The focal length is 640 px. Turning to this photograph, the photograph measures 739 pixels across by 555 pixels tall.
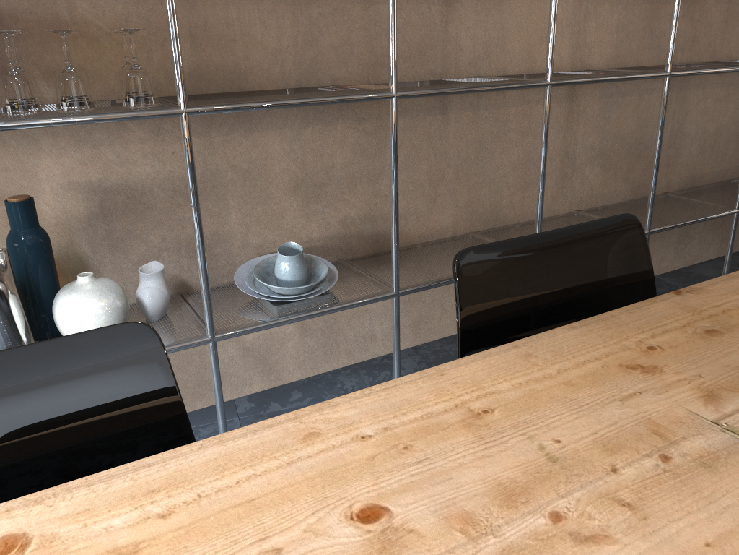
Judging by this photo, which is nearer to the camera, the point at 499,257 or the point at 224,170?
the point at 499,257

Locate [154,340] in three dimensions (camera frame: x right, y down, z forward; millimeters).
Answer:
(-259, 77, 769)

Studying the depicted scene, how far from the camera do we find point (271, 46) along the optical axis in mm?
1885

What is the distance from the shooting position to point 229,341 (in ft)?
6.88

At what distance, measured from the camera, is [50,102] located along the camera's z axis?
1.64m

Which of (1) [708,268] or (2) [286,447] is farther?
(1) [708,268]

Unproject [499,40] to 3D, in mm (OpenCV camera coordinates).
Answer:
(462, -840, 2282)

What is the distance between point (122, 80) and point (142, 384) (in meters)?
1.08

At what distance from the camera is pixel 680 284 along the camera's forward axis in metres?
3.04

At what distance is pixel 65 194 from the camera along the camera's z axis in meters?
1.72

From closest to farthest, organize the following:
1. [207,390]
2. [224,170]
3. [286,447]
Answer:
[286,447] → [224,170] → [207,390]

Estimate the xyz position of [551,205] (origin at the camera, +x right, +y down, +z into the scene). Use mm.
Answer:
(756, -292, 2654)

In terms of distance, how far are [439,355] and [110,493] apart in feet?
6.14

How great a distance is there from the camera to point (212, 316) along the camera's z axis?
5.37 feet

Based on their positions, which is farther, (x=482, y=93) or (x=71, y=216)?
(x=482, y=93)

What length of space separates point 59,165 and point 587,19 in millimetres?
1950

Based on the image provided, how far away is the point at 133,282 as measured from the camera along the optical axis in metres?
1.88

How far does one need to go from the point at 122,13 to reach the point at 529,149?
5.02 feet

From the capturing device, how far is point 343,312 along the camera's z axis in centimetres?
229

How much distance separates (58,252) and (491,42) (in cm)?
158

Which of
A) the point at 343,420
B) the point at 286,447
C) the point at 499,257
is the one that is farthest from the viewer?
the point at 499,257

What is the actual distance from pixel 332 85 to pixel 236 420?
110 centimetres

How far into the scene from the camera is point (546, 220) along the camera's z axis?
103 inches
